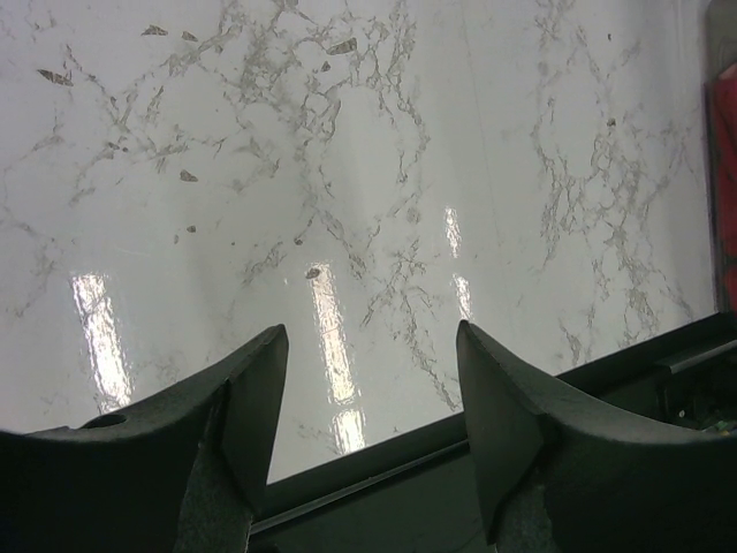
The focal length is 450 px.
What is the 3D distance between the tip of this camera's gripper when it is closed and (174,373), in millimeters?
193

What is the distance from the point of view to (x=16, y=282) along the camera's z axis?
0.254 metres

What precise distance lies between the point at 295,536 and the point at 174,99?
1.015 feet

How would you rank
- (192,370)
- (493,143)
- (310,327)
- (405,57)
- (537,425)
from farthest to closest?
1. (493,143)
2. (405,57)
3. (310,327)
4. (192,370)
5. (537,425)

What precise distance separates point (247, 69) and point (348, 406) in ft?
0.814

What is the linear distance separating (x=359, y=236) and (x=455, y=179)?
9.8cm

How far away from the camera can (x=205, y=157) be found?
294mm

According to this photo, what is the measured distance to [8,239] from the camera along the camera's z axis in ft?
0.828

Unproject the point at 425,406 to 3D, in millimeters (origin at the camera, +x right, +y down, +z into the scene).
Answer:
(41, 103, 365)

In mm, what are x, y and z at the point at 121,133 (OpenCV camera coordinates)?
(-155, -89, 274)

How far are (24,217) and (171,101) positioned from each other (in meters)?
0.109

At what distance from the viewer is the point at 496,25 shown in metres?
0.385

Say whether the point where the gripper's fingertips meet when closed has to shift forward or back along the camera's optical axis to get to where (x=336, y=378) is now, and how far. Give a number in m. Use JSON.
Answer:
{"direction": "forward", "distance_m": 0.184}

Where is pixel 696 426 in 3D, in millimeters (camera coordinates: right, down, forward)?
(351, 162, 487)

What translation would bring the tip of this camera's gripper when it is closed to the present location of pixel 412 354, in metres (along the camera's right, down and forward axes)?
(0.032, 0.041, 0.209)

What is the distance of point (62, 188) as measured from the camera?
0.860ft

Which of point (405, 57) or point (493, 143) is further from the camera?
point (493, 143)

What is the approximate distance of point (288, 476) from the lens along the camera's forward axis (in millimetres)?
320

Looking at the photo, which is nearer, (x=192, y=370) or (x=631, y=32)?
(x=192, y=370)

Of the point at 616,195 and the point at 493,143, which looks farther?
the point at 616,195

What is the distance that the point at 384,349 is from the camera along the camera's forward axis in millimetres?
348

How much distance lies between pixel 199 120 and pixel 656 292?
46.9 cm

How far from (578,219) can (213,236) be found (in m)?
0.329

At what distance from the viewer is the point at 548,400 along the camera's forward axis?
0.274ft

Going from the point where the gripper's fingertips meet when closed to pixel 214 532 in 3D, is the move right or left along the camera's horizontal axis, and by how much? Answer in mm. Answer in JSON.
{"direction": "left", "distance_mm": 28}

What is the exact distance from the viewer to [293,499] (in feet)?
1.061

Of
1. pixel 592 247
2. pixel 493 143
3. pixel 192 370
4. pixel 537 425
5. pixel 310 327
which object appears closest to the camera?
pixel 537 425
